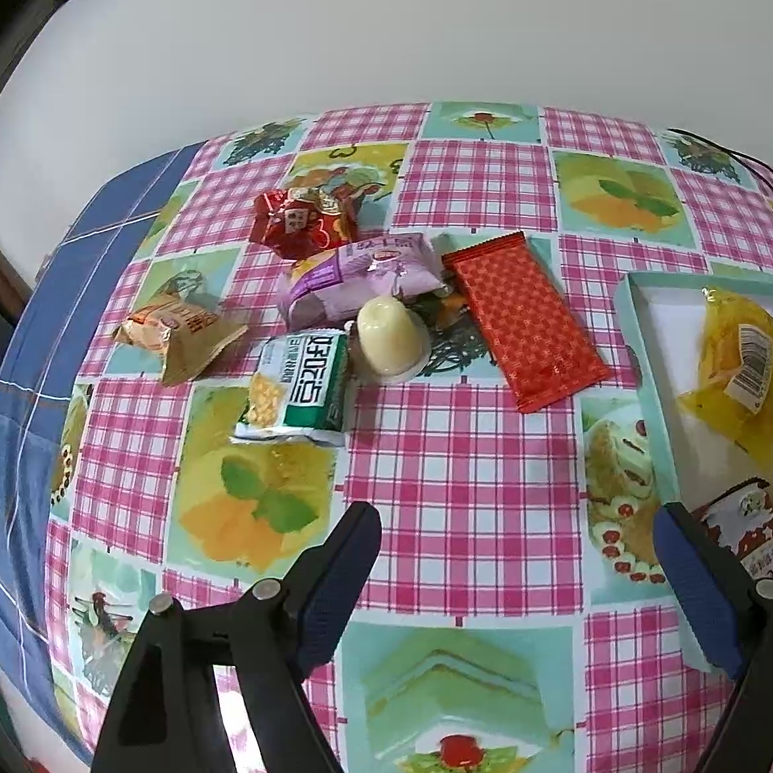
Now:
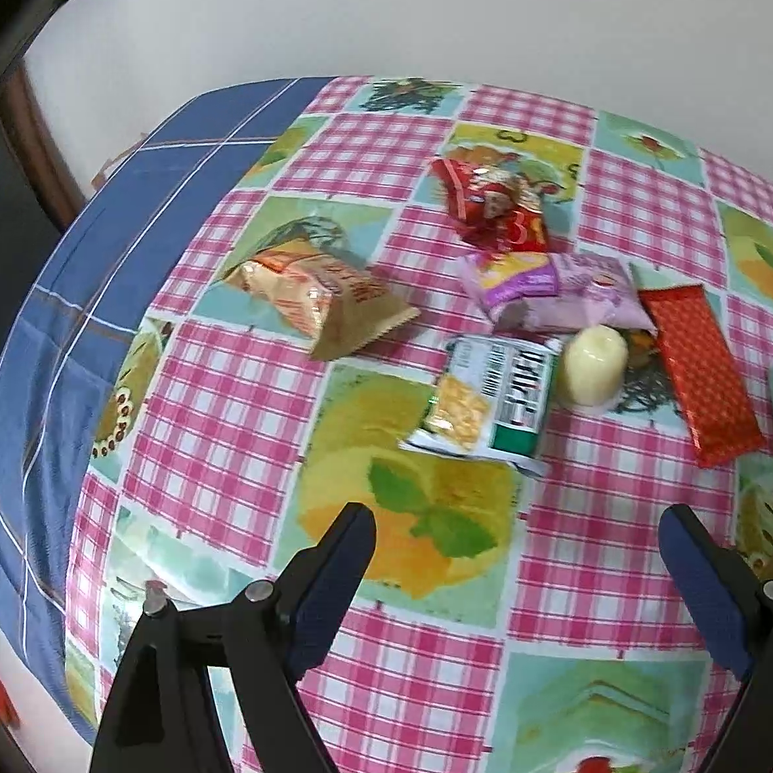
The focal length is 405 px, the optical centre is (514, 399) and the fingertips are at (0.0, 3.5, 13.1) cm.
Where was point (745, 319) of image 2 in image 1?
[584, 255]
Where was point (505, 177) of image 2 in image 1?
[302, 193]
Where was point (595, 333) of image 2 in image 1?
[372, 305]
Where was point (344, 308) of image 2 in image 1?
[183, 339]
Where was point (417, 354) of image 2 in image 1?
[250, 364]
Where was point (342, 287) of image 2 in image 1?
[179, 323]
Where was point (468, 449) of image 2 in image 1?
[269, 431]
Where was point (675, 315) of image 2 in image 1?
[483, 269]
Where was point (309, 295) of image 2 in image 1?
[161, 336]
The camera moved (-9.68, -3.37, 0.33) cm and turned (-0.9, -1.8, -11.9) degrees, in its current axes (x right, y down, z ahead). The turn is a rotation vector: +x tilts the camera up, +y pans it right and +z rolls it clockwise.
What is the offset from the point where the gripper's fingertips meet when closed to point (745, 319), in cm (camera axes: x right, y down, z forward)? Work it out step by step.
Match in image 1: (584, 255)
Lens distortion: too large to triangulate
Depth by eye ≈ 26.7 cm
Right of the camera ≈ 17.6 cm
Down from the camera ≈ -6.1 cm
From the fingertips = (right, down, depth) - fingertips = (17.6, -6.1, 26.7) - (0.0, 3.5, 13.1) = (17.6, -9.6, 13.6) cm
Would closing now pinch that exact spot? no
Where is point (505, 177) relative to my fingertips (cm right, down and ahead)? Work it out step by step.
Match in image 1: (302, 193)
Lens distortion: too large to triangulate
Depth by eye ≈ 21.4 cm
Right of the camera ≈ -0.5 cm
Down from the camera ≈ -13.2 cm
From the fingertips = (right, down, depth) - fingertips = (-0.5, -13.2, 21.4) - (0.0, 3.5, 13.1) = (-0.5, -16.7, 8.3) cm
Would closing now pinch that exact spot? no
